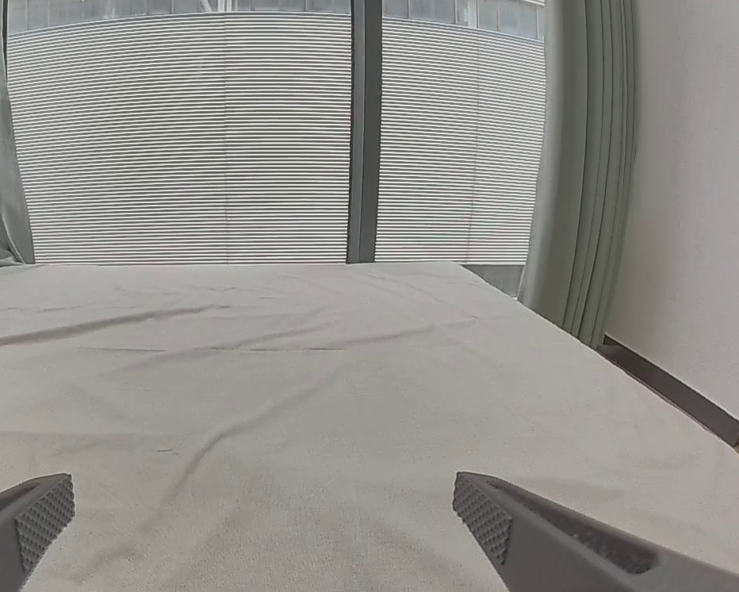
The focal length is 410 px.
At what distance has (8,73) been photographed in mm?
998

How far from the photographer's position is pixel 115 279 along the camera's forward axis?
112.3cm

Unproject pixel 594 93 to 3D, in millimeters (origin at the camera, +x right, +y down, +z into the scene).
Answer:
(925, -765, 1479)

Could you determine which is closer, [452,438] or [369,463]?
[369,463]

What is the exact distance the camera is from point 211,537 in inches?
14.91

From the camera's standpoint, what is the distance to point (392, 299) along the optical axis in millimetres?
1156

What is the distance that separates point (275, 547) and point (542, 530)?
396 mm

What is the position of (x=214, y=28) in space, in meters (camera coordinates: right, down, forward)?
(-0.514, -0.967, 1.227)

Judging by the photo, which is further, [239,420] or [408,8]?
[408,8]

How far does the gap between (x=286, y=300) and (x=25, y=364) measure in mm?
657

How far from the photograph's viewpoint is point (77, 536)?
33.2 cm

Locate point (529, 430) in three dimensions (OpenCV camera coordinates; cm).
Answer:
(25.2, 20.4, 62.5)

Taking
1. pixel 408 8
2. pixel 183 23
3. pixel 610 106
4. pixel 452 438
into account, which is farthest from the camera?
pixel 610 106

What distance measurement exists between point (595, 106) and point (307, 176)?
118.4cm

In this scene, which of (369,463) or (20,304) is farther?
(20,304)

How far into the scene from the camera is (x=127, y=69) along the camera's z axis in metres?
1.164

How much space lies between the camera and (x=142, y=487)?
0.420 m

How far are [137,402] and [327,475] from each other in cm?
32.6

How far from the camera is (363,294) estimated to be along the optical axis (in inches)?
46.92

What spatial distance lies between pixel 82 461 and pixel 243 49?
141.2cm

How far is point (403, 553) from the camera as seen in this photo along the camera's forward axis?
0.397 metres

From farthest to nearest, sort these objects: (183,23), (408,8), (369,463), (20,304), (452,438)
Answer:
(408,8)
(183,23)
(20,304)
(452,438)
(369,463)

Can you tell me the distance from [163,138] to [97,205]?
36.2 cm
